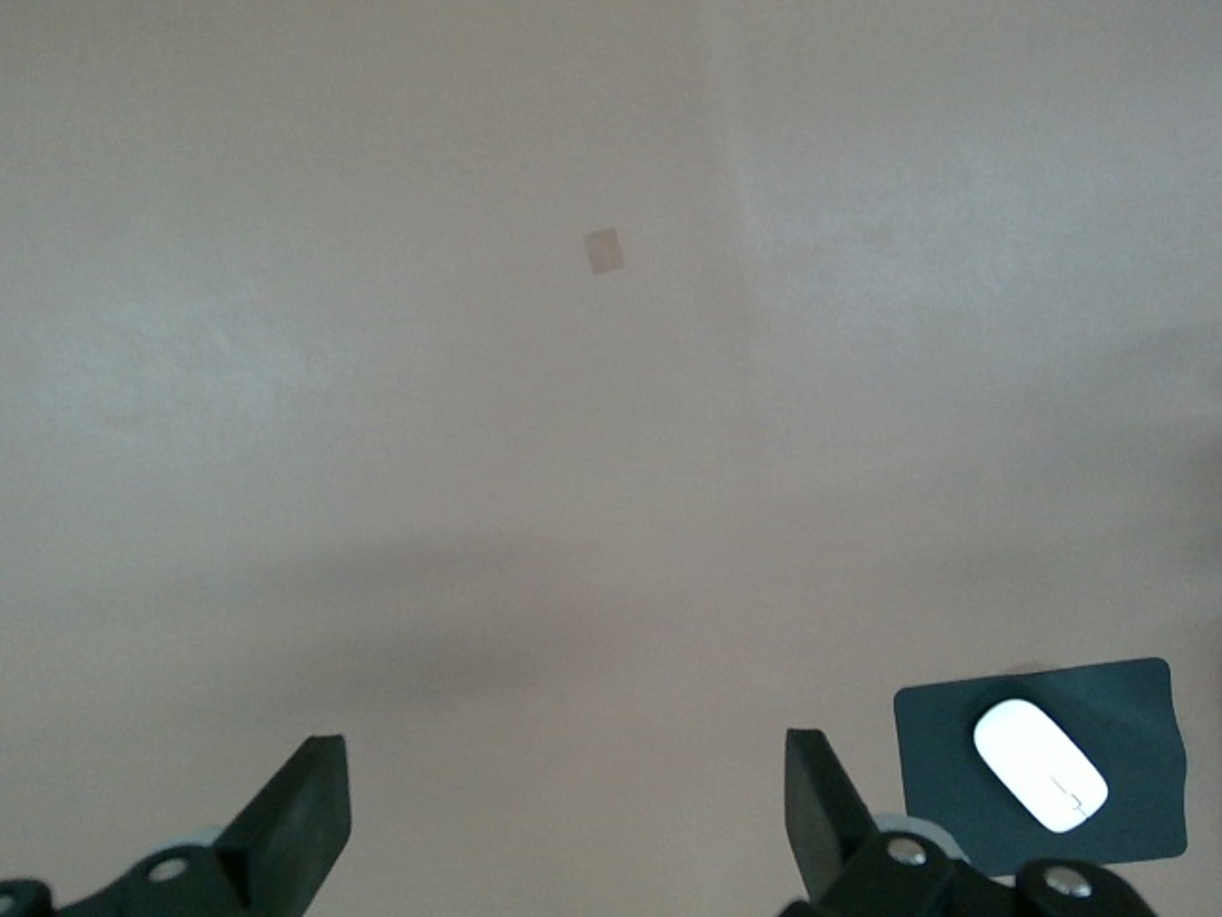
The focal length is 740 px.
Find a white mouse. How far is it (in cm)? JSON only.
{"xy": [1043, 767], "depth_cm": 53.7}
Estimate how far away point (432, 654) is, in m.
0.571
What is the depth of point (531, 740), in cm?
57.4
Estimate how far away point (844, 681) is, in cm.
55.8
